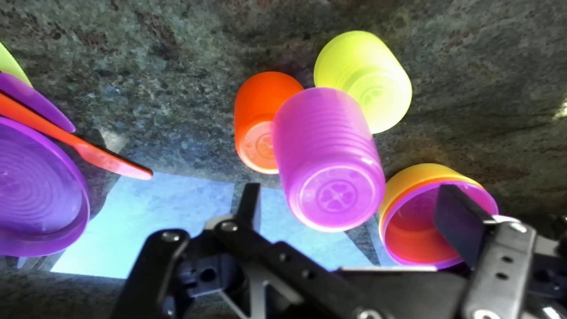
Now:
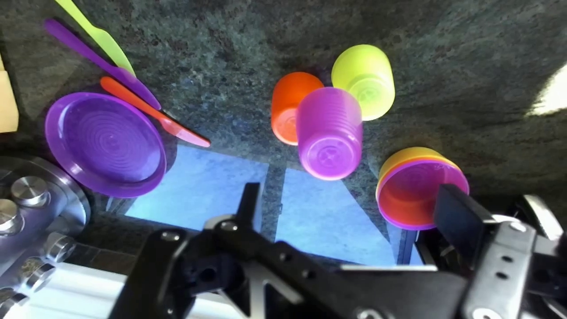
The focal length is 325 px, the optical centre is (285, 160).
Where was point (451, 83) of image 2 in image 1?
[467, 80]
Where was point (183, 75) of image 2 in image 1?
[103, 81]
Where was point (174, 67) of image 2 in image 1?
[89, 70]
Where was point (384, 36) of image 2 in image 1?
[383, 19]
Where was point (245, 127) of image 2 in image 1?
[199, 150]
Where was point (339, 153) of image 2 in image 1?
[351, 190]
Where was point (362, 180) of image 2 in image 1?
hidden
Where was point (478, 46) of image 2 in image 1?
[502, 29]
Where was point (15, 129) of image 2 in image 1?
out of view
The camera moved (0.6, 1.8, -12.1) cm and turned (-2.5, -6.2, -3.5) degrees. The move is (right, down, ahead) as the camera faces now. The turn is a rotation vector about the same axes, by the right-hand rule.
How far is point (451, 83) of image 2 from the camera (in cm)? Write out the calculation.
Match in image 1: (467, 80)
Lens distortion: small
Corrected for the turn = (467, 80) rotated by (2.5, 6.2, 3.5) degrees = (524, 72)
Shift in x = 524 - 451 = 73 px
Pixels from centre = 524 - 285 = 239 px
Depth = (focal length × move right - pixels from centre × move ahead) / shift = (325 × 0.6 - 239 × (-12.1)) / 73 = (195 - (-2891.9)) / 73 = 3086.9 / 73 = 42.3 cm
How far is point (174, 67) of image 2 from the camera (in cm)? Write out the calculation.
Match in image 1: (89, 70)
Lens distortion: small
Corrected for the turn = (89, 70) rotated by (2.5, 6.2, 3.5) degrees = (138, 50)
Shift in x = 138 - 174 = -36 px
Pixels from centre = 138 - 285 = -147 px
Depth = (focal length × move right - pixels from centre × move ahead) / shift = (325 × 0.6 - (-147) × (-12.1)) / (-36) = (195 - 1778.7) / (-36) = -1583.7 / (-36) = 44.0 cm
